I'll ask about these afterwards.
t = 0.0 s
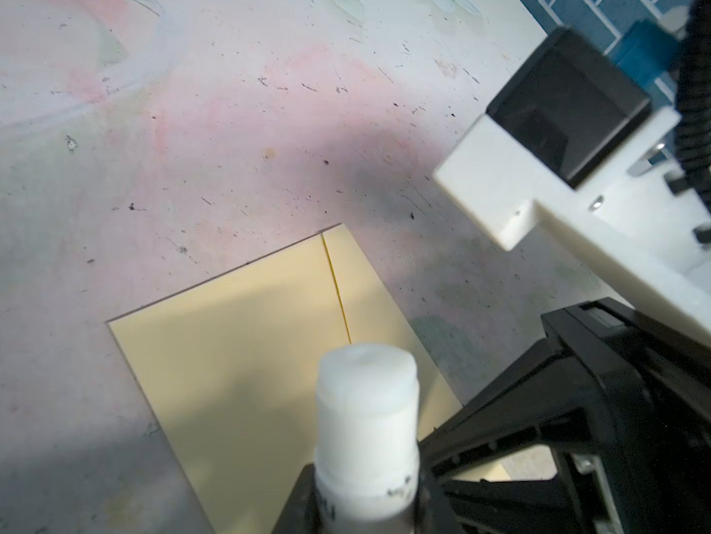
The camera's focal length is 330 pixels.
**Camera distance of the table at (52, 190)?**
0.136 meters

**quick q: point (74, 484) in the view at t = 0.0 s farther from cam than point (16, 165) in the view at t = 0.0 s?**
no

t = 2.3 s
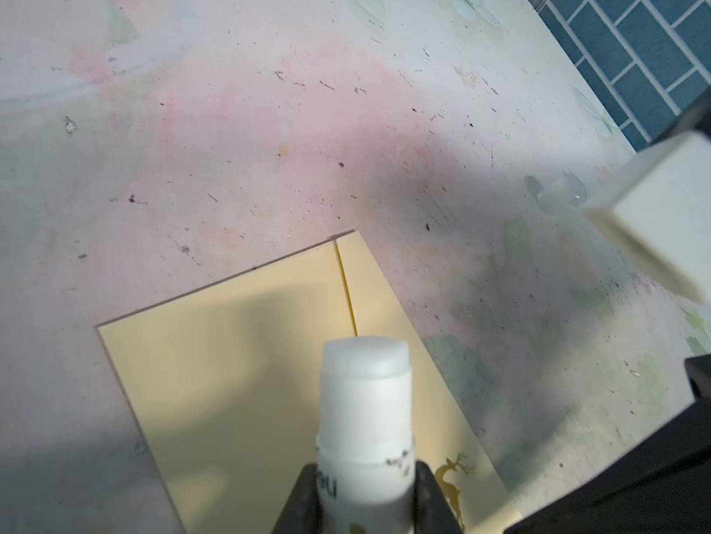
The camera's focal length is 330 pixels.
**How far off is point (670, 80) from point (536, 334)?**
0.512 meters

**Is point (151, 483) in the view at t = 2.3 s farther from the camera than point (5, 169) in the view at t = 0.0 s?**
no

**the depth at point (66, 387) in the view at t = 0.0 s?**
0.109 meters

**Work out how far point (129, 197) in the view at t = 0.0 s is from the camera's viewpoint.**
0.147 meters

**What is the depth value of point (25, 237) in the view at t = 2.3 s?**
0.112 meters

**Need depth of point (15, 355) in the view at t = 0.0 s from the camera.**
0.108 meters

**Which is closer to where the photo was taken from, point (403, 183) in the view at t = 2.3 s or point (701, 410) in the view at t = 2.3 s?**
point (701, 410) in the view at t = 2.3 s

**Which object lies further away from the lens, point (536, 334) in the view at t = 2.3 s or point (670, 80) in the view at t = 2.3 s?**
point (670, 80) in the view at t = 2.3 s

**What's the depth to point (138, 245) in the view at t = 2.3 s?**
0.126 meters

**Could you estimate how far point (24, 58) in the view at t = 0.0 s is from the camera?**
0.158 meters

